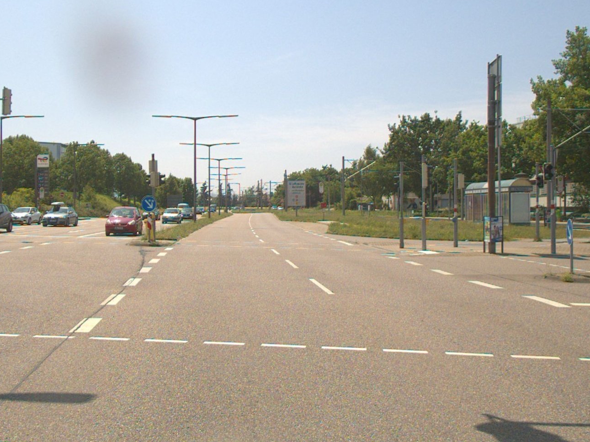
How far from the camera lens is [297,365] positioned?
736 centimetres

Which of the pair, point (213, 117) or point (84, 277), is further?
point (213, 117)

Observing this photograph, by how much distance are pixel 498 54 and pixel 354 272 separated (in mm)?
12163

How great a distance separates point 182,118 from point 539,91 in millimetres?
30805

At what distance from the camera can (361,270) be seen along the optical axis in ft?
62.8

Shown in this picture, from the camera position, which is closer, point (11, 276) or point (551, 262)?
point (11, 276)

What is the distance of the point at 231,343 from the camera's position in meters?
8.45

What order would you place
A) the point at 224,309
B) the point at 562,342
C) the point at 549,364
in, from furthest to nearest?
the point at 224,309 → the point at 562,342 → the point at 549,364

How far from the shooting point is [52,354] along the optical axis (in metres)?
7.62

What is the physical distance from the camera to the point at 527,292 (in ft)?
46.9

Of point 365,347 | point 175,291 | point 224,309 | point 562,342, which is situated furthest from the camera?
point 175,291

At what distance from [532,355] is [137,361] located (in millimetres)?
4190

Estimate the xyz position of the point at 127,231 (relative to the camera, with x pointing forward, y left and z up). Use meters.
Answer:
(38.69, 8.89, -0.52)

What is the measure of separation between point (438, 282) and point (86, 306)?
311 inches

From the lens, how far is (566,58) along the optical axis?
207 ft

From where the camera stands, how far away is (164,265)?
64.9ft

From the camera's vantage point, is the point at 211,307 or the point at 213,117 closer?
the point at 211,307

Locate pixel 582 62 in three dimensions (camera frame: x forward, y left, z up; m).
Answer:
(62.89, -23.83, 12.55)

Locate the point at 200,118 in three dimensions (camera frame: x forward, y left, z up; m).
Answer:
(62.83, 8.10, 8.40)

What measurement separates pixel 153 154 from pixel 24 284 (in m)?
18.7

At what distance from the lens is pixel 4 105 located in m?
32.7

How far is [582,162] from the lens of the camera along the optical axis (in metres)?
63.6

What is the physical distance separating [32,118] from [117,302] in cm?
5447
